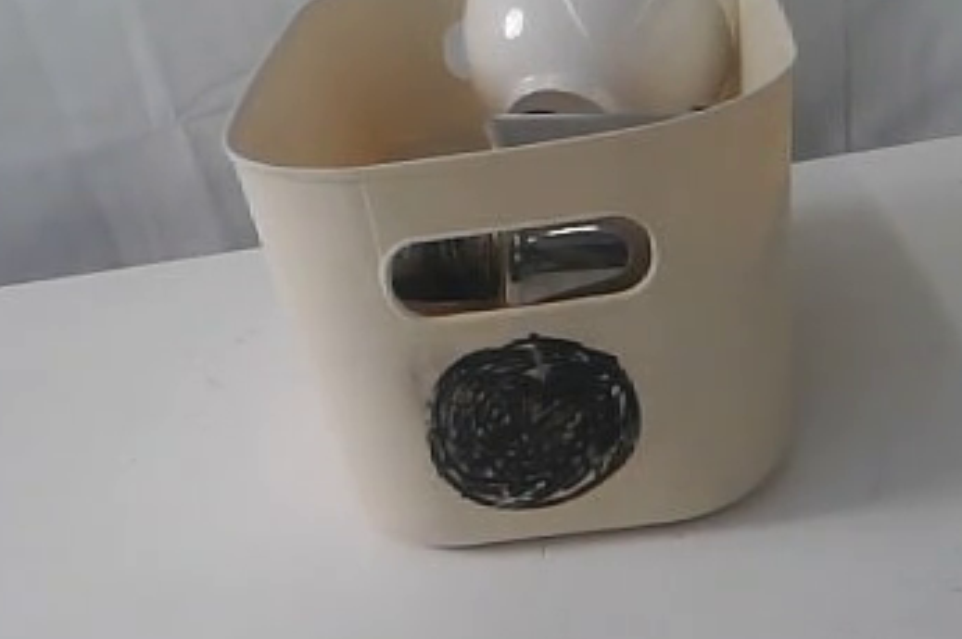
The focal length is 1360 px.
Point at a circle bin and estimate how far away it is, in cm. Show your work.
Location: (496, 412)
Endpoints: (275, 285), (786, 207)
Size in pixels = √((786 − 275)² + (285 − 207)²) = 517 px
Real size ≈ 15.5 cm
Depth = focal length × real size / size in pixels = 1360 × 15.5 / 517 = 40.8 cm
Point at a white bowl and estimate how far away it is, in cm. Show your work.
Location: (588, 20)
Endpoints: (462, 19), (727, 19)
Size in pixels = 727 − 462 = 265 px
Real size ≈ 10.5 cm
Depth = focal length × real size / size in pixels = 1360 × 10.5 / 265 = 53.9 cm
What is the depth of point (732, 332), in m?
0.41
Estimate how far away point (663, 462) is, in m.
0.43
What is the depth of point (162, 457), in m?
0.55
